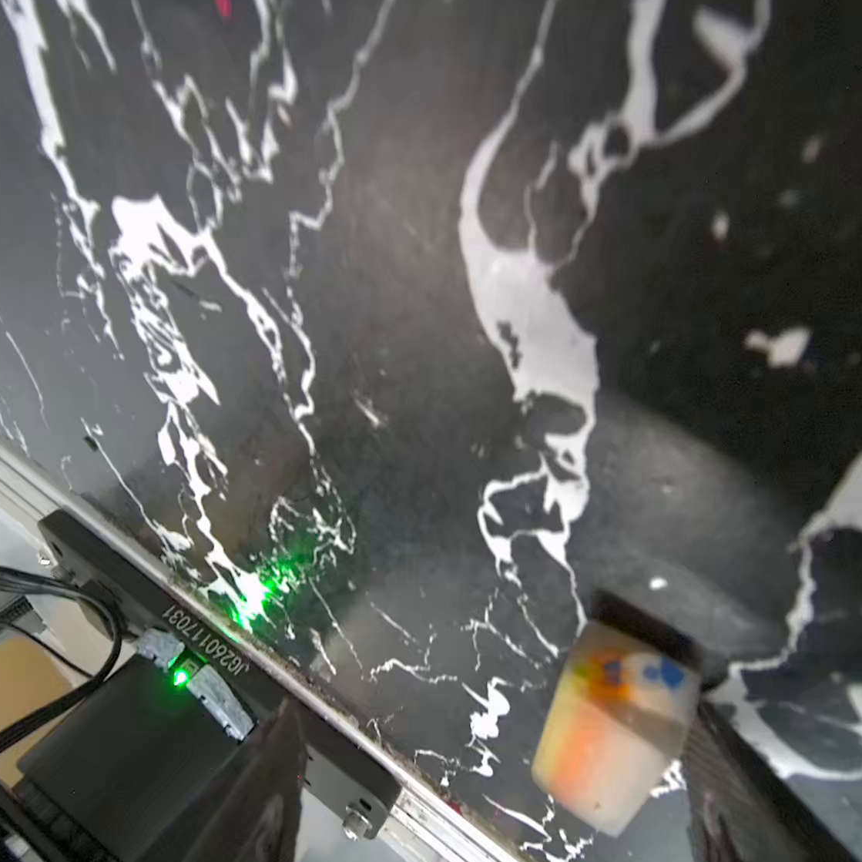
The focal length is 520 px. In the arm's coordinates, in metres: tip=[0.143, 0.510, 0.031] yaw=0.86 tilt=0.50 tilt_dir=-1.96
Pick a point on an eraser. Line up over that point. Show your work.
Eraser: at (616, 728)
Spot straight below the gripper: (541, 650)
Gap right in the picture ≈ 0.019 m
Gap up in the picture ≈ 0.009 m, after correcting for the viewing angle (in raw pixels, the point is below the landing spot)
Picture right, in the arm's axes = (cos(yaw), sin(yaw)) = (cos(0.86), sin(0.86)) = (0.652, 0.758)
Picture up, in the arm's axes = (-sin(yaw), cos(yaw)) = (-0.758, 0.652)
Move = gap right × picture right + gap up × picture up = 0.019 × (0.652, 0.758) + 0.009 × (-0.758, 0.652) = (0.006, 0.020) m
Target = tip + move = (0.143, 0.510) + (0.006, 0.020) = (0.149, 0.530) m
Distance to move = √(0.006² + 0.020²) = 0.021 m
Already lined up (within 0.02 m)? 0.021 ≥ 0.02, so no
